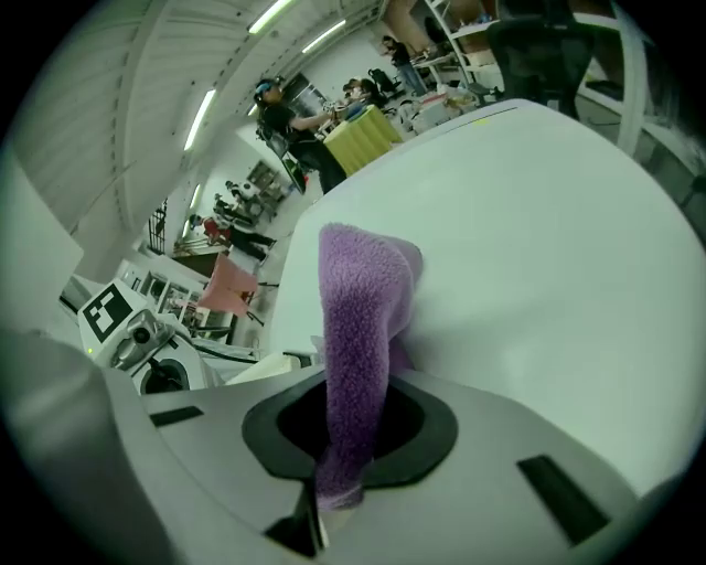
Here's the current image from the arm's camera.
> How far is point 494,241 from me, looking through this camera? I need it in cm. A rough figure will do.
Maybe 13 cm.
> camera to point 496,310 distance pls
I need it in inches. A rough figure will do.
Roughly 4 in.
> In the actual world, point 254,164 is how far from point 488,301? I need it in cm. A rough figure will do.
Estimated: 628 cm.
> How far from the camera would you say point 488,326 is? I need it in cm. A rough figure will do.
Looks like 11 cm.
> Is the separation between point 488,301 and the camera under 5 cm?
No.
